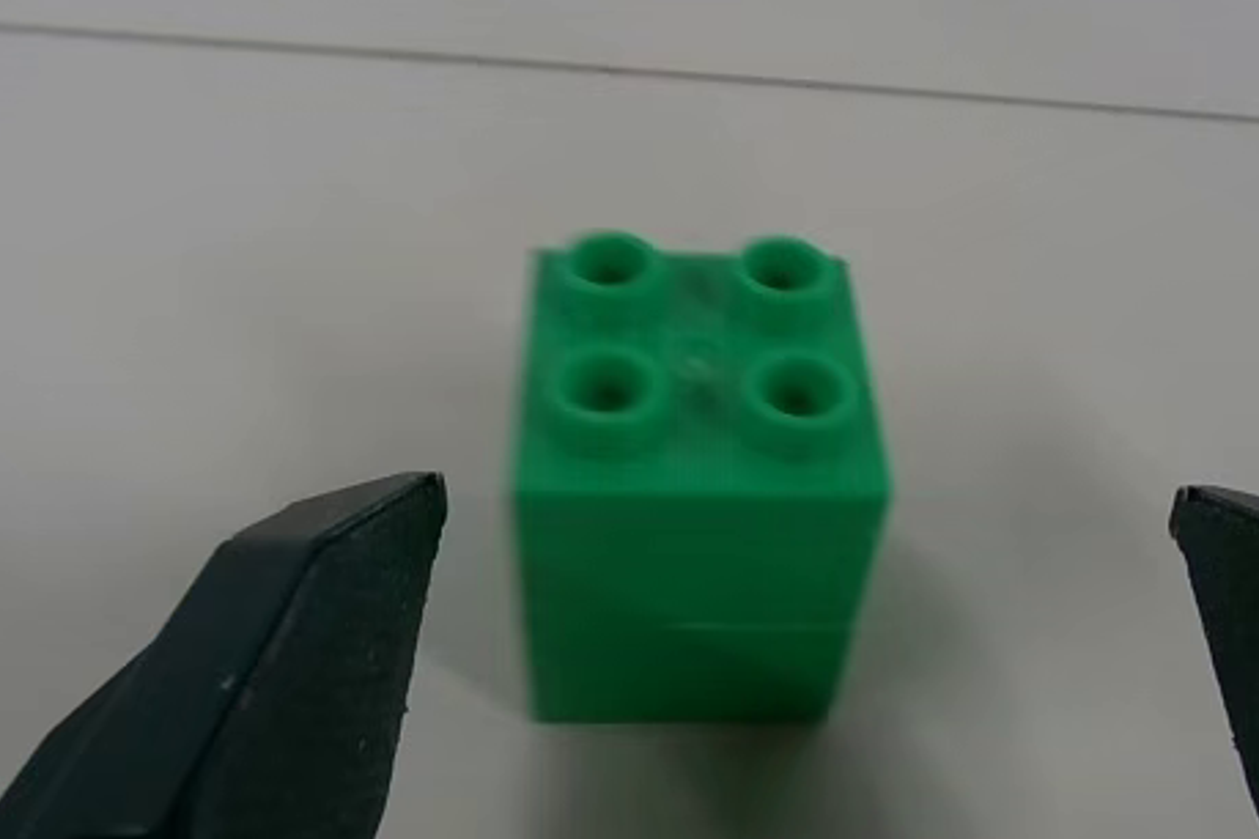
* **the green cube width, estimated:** 0.033 metres
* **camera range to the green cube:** 0.096 metres
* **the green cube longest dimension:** 0.051 metres
